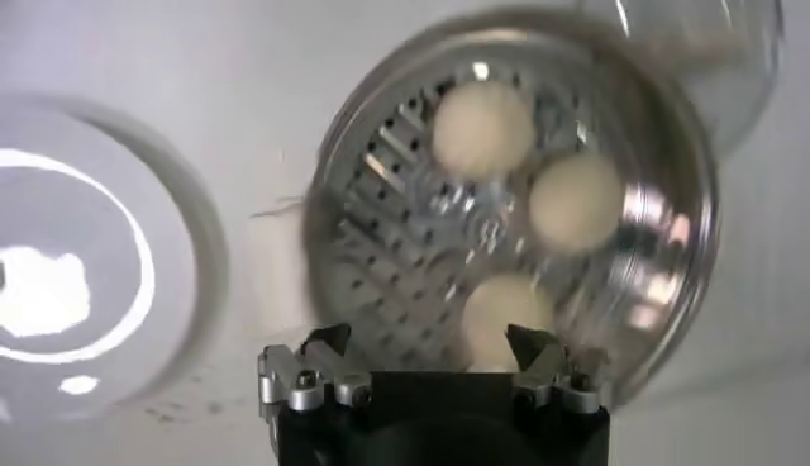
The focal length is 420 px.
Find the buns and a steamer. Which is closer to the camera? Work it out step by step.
Buns: at (485, 129), depth ≈ 29.4 cm
Steamer: at (392, 215), depth ≈ 33.7 cm
Compare the depths: 29.4 < 33.7
Closer: buns
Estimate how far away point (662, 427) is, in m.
0.600
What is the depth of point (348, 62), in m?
0.449
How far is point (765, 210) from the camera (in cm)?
57.8
